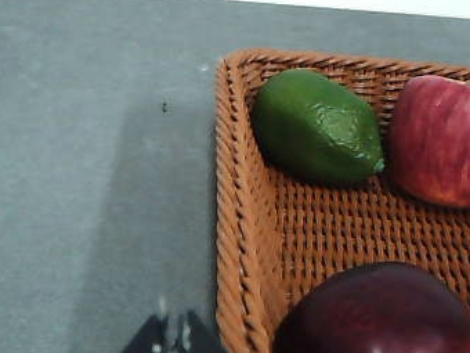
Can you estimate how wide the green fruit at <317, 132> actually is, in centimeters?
5.8 cm

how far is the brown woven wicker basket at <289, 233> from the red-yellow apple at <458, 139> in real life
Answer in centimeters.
9.8 cm

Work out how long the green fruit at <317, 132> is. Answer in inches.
3.2 in

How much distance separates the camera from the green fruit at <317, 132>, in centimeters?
34.6 cm

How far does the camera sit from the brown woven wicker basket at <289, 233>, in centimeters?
33.2 cm

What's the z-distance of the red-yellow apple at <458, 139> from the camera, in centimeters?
32.3 cm

